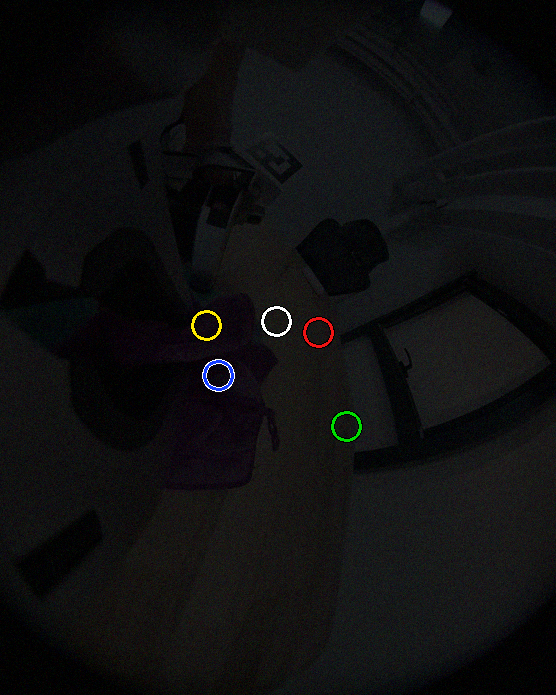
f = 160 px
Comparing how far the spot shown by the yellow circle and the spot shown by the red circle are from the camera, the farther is the spot shown by the red circle.
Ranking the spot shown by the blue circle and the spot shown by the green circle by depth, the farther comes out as the spot shown by the green circle.
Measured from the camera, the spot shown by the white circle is 12.6 inches away.
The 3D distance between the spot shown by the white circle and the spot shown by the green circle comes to 12.9 inches.
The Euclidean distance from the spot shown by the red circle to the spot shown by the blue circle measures 17.3 inches.
